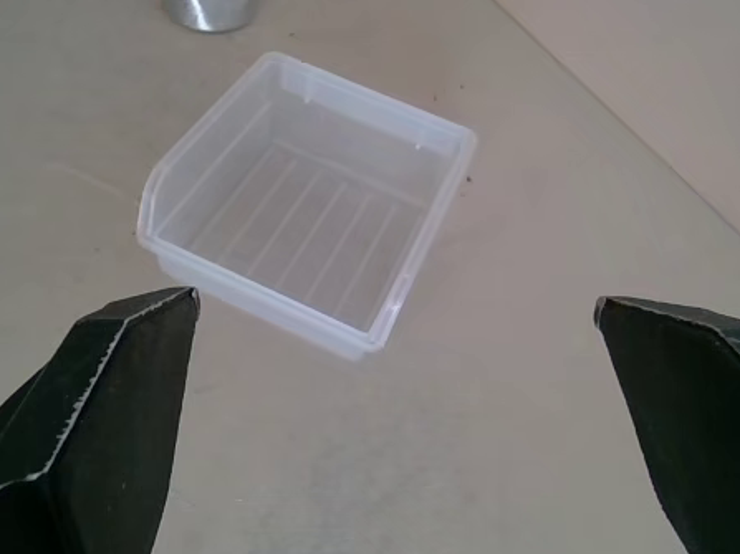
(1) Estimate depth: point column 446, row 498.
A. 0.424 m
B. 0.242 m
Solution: B.
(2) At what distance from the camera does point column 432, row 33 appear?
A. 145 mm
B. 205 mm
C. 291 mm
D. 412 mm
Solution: D.
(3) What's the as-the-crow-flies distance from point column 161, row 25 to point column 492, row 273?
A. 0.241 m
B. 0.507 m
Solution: A.
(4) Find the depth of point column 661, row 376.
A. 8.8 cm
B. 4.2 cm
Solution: A.
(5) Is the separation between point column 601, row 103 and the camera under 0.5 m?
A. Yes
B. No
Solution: A.
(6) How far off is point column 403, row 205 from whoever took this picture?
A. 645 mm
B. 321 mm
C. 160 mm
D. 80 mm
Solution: B.
